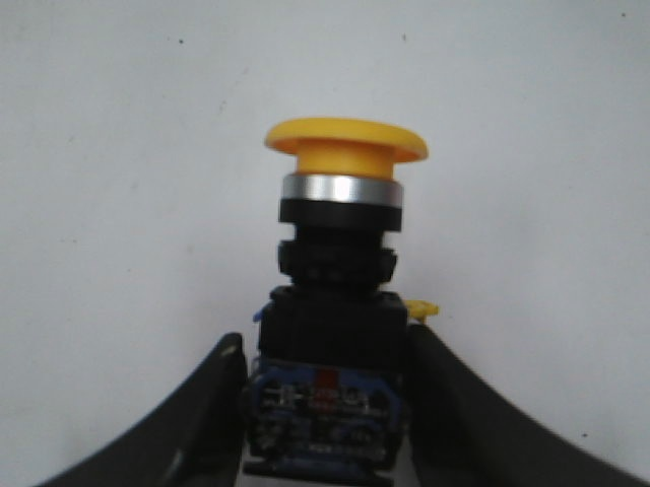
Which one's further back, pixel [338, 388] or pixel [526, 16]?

Pixel [526, 16].

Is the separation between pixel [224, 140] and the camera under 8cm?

No.

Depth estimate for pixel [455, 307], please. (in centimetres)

15.8cm.

